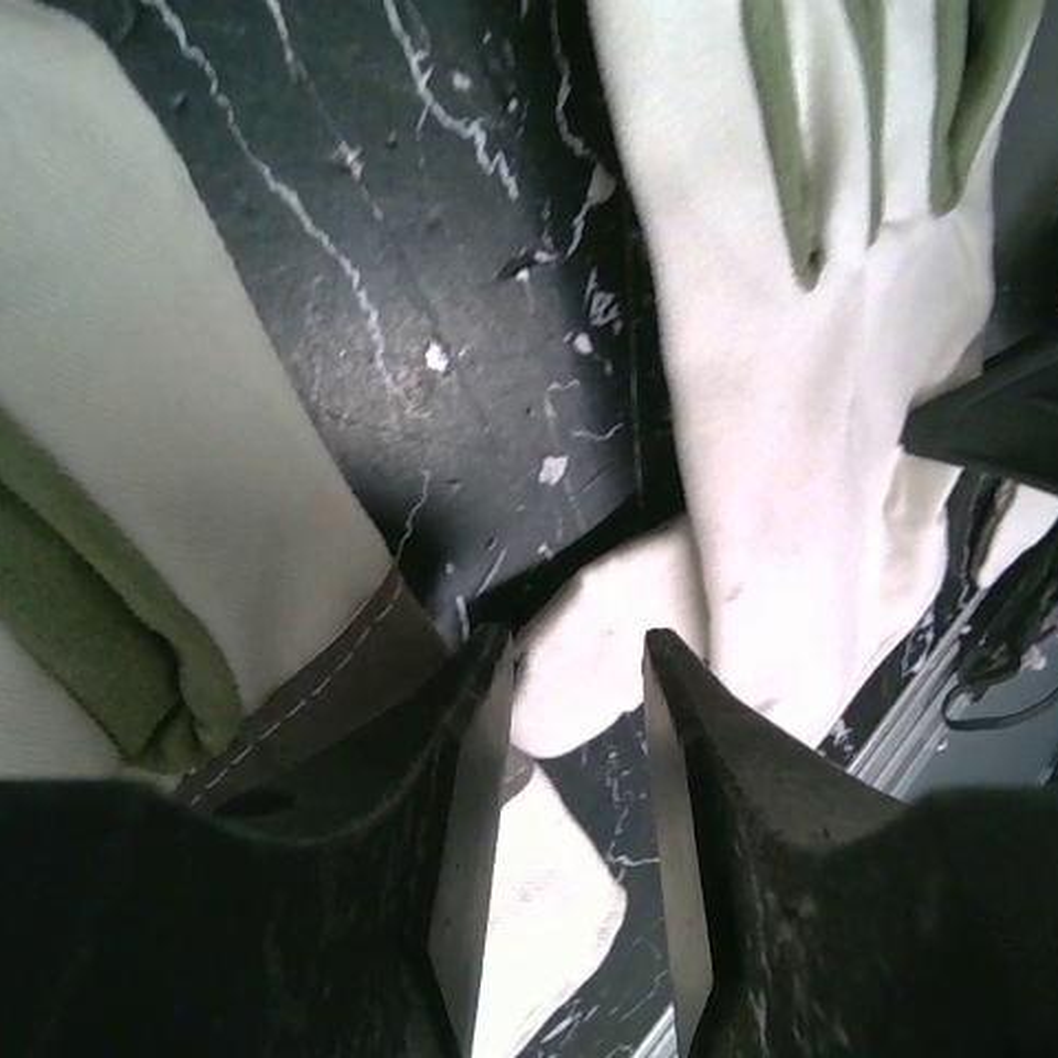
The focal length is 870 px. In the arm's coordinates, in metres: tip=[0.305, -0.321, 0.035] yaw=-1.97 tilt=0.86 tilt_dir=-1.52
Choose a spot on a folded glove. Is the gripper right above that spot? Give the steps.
Folded glove: pixel (91, 486)
Where the gripper would land: (496, 596)
Error right in the image: about -0.060 m
Error up in the image: about 0.047 m
Image right, in the arm's axes = (cos(yaw), sin(yaw)) = (cos(-1.97), sin(-1.97)) = (-0.389, -0.921)
Image up, in the arm's axes = (-sin(yaw), cos(yaw)) = (0.921, -0.389)
Move = error right * image right + error up * image up = -0.060 * (-0.389, -0.921) + 0.047 * (0.921, -0.389) = (0.067, 0.037) m
New position = tip + move = (0.305, -0.321) + (0.067, 0.037) = (0.372, -0.284) m
Distance to move = sqrt(0.067^2 + 0.037^2) = 0.077 m
Lined up (within 0.02 m)? 0.077 >= 0.02, so no
